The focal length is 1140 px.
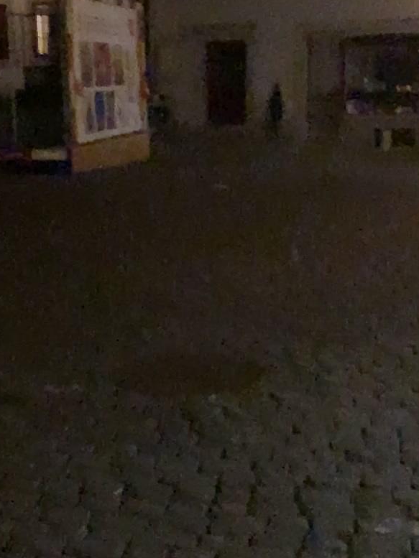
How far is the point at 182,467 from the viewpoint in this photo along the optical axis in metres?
4.01

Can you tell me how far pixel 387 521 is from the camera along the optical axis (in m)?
3.50

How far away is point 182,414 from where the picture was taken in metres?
4.58

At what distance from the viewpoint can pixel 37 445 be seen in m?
4.24
